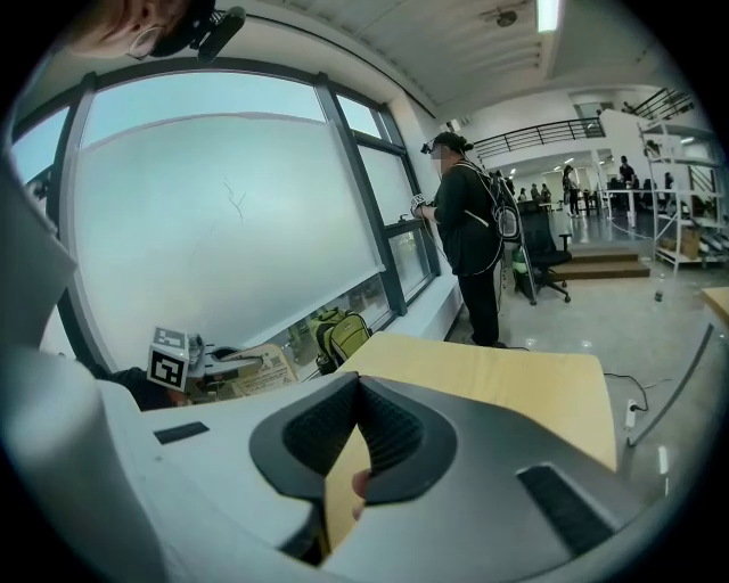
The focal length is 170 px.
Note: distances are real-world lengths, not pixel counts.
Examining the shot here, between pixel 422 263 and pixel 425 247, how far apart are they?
0.189 metres

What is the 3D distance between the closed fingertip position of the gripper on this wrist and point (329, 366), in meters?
0.710

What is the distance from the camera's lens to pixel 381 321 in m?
1.258

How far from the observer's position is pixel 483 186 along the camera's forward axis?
30.22 inches

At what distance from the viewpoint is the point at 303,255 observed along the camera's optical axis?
876 millimetres

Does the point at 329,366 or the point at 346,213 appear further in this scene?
the point at 346,213

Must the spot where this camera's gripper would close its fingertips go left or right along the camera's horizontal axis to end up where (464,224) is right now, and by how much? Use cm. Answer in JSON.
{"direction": "right", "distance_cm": 60.8}

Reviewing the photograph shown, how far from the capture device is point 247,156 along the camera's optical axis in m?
0.643

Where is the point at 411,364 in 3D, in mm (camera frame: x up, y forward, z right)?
(-191, 411, 129)

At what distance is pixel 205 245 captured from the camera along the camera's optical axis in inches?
21.93

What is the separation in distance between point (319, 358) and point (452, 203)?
107.8 centimetres

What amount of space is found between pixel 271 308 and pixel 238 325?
16.8 cm

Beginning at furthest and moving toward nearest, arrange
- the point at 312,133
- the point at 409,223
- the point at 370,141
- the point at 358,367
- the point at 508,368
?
the point at 409,223 → the point at 370,141 → the point at 312,133 → the point at 358,367 → the point at 508,368

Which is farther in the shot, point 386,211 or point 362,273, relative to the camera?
point 386,211

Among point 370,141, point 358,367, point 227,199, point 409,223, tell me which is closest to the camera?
point 358,367

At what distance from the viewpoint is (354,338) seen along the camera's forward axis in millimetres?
773

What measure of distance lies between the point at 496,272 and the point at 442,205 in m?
1.147

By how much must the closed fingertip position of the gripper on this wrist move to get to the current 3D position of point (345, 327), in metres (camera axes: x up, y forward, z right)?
(-0.113, 0.654, -0.063)

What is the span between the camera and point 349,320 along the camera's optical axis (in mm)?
786

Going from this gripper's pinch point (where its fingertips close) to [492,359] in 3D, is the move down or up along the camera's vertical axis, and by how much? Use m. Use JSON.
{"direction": "down", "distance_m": 0.108}

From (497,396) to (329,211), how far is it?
112.1 centimetres

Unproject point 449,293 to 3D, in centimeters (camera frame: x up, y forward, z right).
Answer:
(-2.4, 143.0, 78.2)

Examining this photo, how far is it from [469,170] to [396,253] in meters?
0.895

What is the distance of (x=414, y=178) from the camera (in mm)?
1613

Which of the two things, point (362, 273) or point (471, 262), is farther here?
point (362, 273)

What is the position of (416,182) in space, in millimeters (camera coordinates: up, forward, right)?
(1162, 1630, 592)

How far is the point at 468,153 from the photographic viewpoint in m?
1.209
